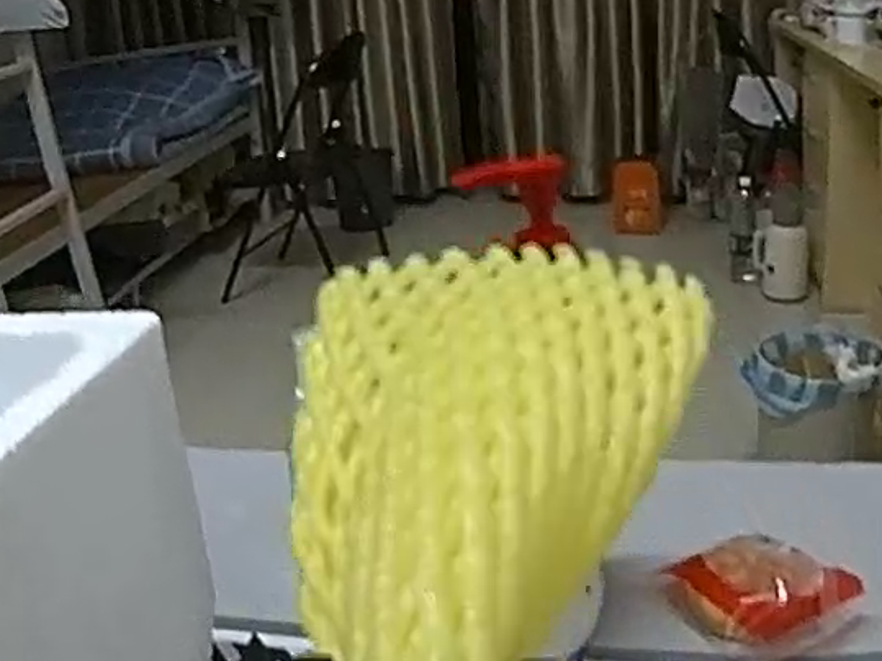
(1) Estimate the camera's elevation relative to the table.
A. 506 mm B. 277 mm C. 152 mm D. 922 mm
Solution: B
